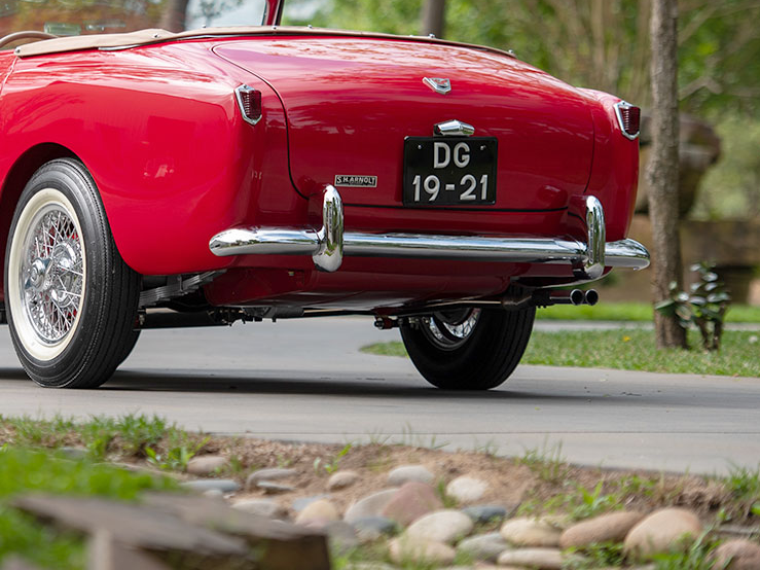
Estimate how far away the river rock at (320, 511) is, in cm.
694.5
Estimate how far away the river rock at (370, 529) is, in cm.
680.5
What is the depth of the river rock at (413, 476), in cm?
749.0
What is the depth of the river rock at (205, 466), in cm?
783.2
